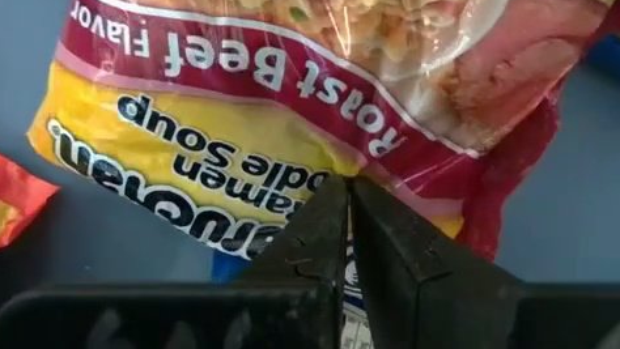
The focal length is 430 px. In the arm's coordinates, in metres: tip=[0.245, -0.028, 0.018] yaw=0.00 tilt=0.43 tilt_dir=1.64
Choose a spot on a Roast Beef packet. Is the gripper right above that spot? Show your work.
Roast Beef packet: pixel (319, 77)
Where the gripper would land: (344, 186)
Error right in the picture: about -0.007 m
Error up in the picture: about 0.026 m
Picture right, in the arm's axes = (cos(yaw), sin(yaw)) = (cos(0.00), sin(0.00)) = (1.000, 0.000)
Picture up, in the arm's axes = (-sin(yaw), cos(yaw)) = (0.000, 1.000)
Move = error right * picture right + error up * picture up = -0.007 * (1.000, 0.000) + 0.026 * (0.000, 1.000) = (-0.007, 0.026) m
Goal = tip + move = (0.245, -0.028) + (-0.007, 0.026) = (0.238, -0.002) m
Distance to move = sqrt((-0.007)^2 + 0.026^2) = 0.027 m
Lined up (within 0.02 m)? 0.027 >= 0.02, so no
